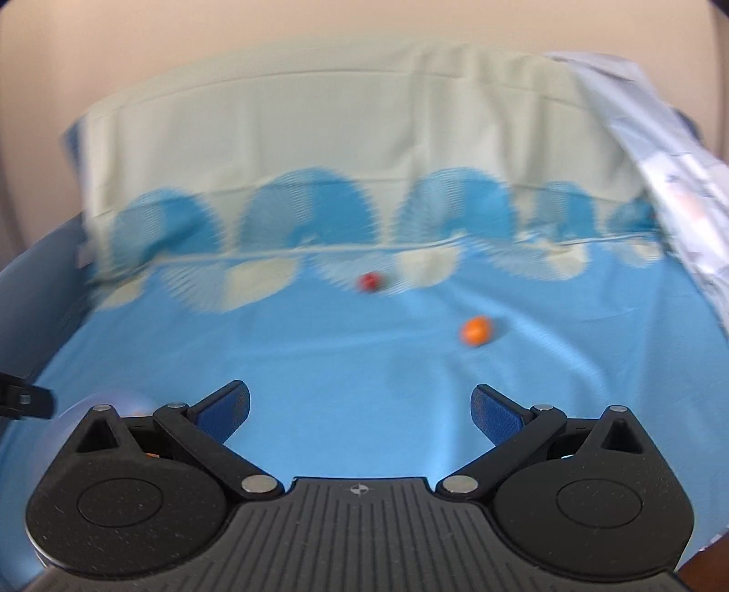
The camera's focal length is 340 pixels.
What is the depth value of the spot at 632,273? Roughly 0.540 meters.
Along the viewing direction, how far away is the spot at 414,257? Roughly 0.589 meters.
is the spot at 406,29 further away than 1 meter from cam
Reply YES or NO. NO.
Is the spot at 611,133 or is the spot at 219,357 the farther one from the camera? The spot at 611,133.
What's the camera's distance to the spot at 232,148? Roughly 0.557 meters.
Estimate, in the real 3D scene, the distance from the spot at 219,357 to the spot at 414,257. Roughly 0.361 meters.
